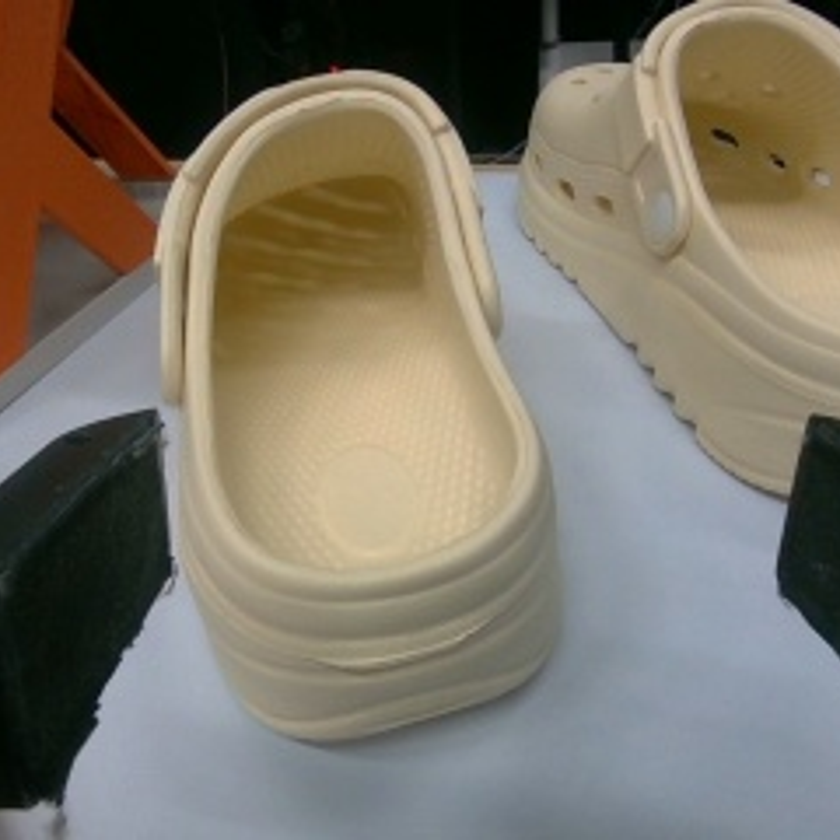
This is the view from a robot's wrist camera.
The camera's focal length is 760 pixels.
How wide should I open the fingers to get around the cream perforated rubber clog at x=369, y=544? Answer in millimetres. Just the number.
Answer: 74
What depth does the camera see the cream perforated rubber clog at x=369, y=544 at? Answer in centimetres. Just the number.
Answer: 16.7
